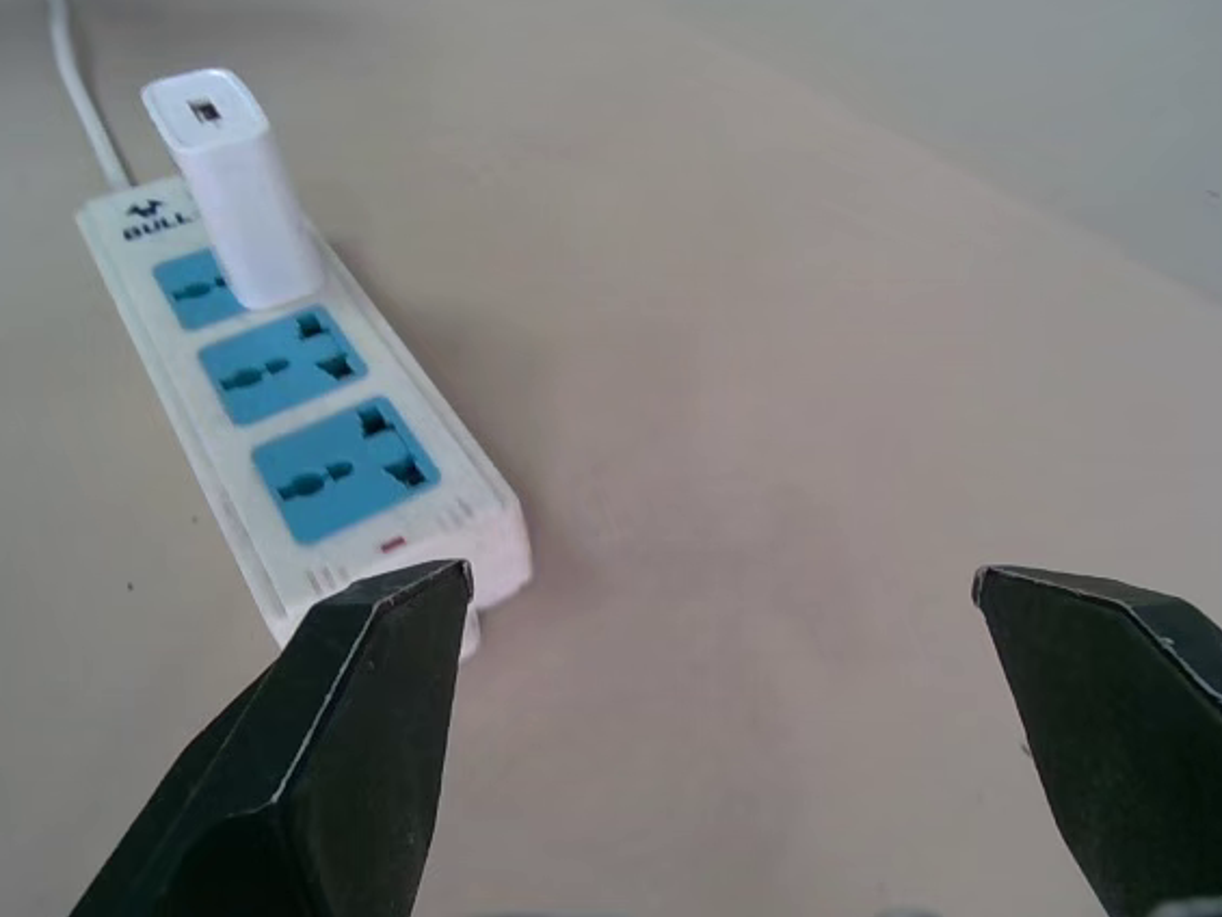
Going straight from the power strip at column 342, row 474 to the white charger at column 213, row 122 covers 8.9 cm.
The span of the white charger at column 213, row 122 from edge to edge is 2.2 cm.
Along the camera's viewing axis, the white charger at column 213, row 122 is 20.1 cm out.
